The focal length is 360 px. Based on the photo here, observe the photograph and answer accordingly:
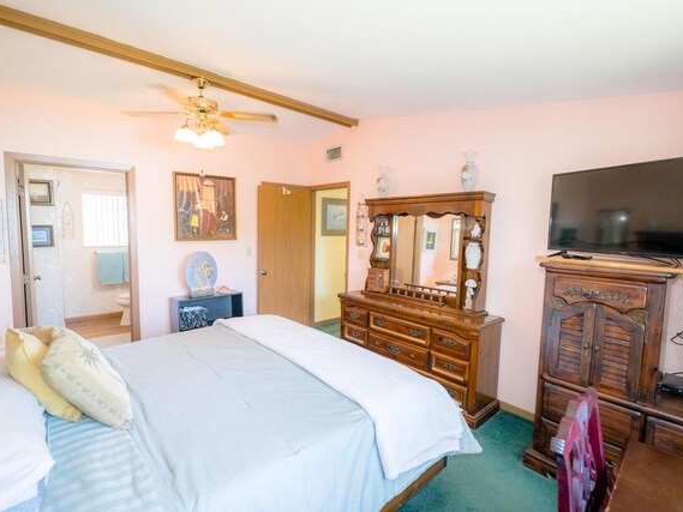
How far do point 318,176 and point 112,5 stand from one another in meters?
2.96

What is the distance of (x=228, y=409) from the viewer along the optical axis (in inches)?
60.4

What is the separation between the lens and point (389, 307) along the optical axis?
3.17 metres

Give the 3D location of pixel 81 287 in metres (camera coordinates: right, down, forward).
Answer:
(-3.69, 0.44, 5.15)

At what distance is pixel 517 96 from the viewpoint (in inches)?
100

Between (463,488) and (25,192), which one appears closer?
(463,488)

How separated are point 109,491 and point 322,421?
0.72 meters

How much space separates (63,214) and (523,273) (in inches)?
222

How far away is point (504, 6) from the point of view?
1.57 metres

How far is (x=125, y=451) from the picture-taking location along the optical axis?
1261 millimetres

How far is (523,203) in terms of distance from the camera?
2735 millimetres

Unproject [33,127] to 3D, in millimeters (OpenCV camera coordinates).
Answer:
(-2582, -1077, 3052)

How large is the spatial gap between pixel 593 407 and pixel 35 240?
5843 millimetres

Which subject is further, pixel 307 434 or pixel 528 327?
pixel 528 327

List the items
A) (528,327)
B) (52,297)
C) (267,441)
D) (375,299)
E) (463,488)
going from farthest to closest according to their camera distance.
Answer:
(52,297), (375,299), (528,327), (463,488), (267,441)

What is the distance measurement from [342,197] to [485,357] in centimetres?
327

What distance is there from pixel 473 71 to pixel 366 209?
190cm

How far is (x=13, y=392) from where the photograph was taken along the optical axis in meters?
1.31

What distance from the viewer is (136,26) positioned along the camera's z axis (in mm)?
2041

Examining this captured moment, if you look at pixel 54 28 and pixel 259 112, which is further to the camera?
pixel 259 112

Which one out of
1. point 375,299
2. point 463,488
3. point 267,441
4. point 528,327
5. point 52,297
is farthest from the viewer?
point 52,297

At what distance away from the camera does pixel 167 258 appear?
3.84m

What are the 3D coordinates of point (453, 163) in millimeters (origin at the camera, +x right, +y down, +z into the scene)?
(1009, -833, 3179)
